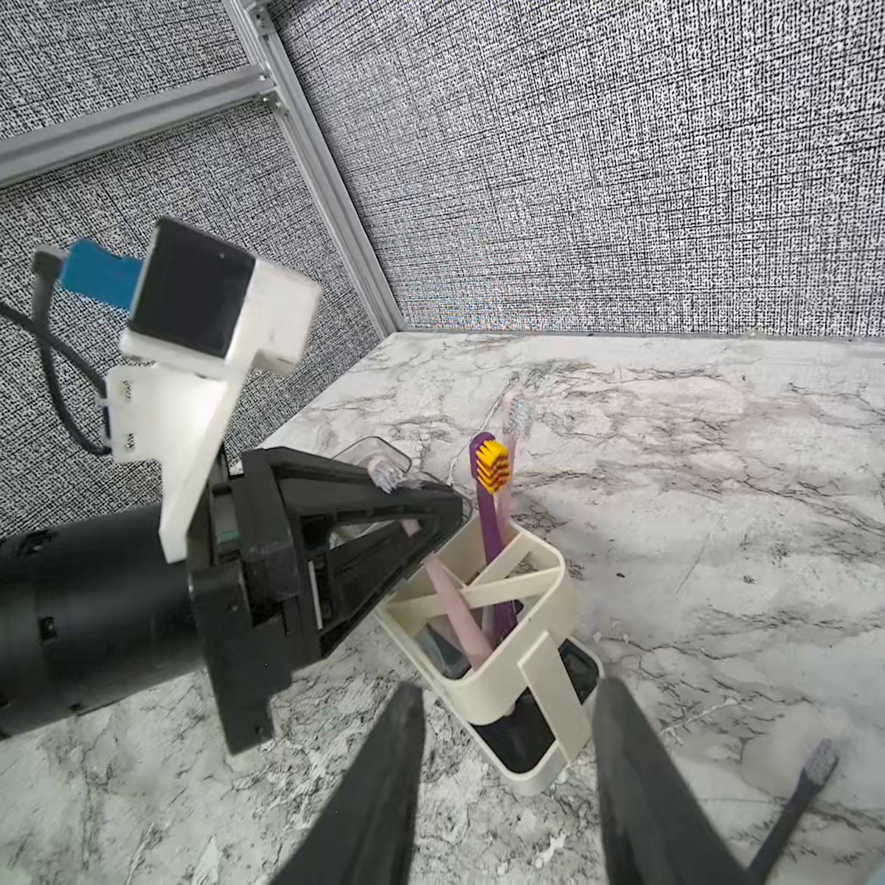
The horizontal offset in the image from the tool tip to the toothbrush at (819, 763) is 16 centimeters right.
Seen from the wrist camera, the toothbrush at (819, 763) sits off the gripper axis vertically, at 17 centimeters down.
Along the gripper's pointing direction, the toothbrush at (819, 763) lies ahead of the fingertips by 9 centimeters.
Straight-line range from the fingertips to the holder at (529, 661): 14 centimeters.
